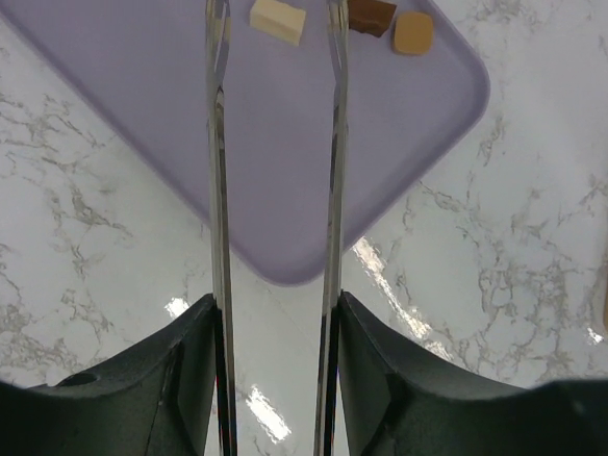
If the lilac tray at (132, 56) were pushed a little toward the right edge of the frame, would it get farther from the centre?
no
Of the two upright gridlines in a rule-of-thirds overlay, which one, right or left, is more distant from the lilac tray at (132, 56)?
right
